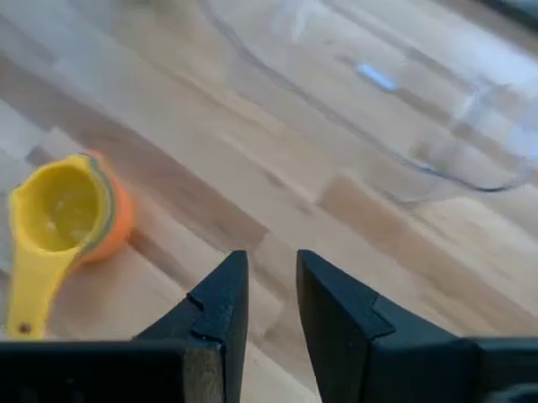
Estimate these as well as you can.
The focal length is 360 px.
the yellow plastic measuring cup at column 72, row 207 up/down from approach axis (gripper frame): 2.1 in down
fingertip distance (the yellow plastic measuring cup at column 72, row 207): 9.8 in
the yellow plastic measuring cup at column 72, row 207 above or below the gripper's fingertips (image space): above
